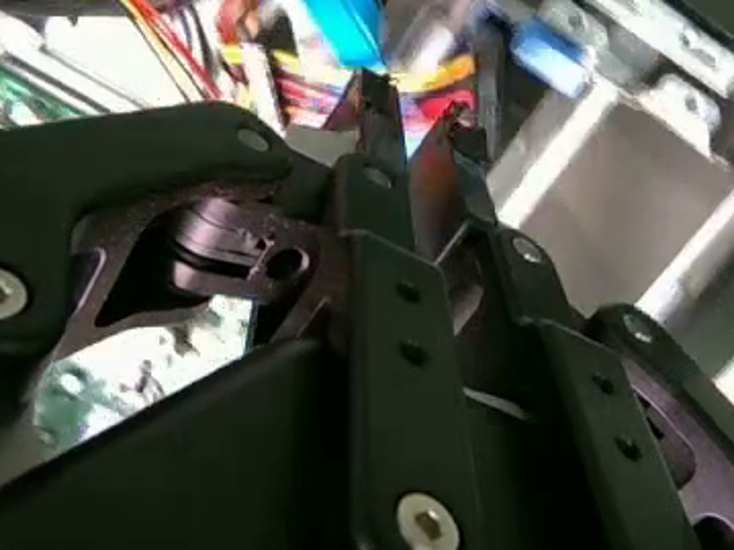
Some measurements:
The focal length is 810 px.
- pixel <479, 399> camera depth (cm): 10
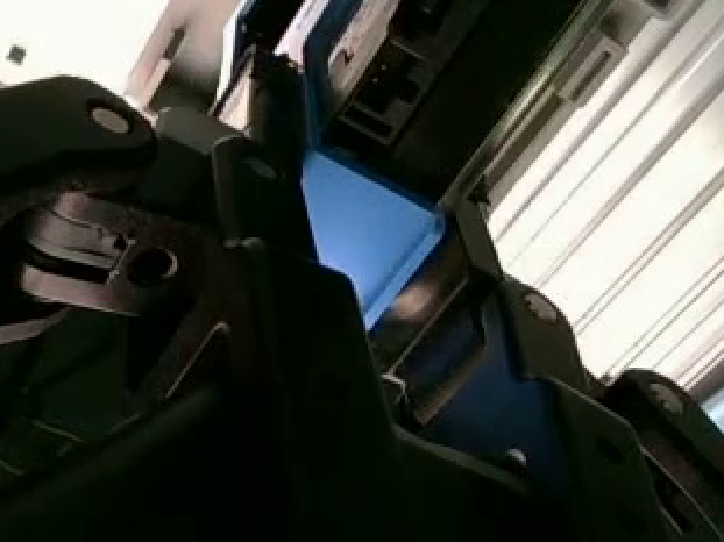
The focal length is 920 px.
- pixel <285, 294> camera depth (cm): 9
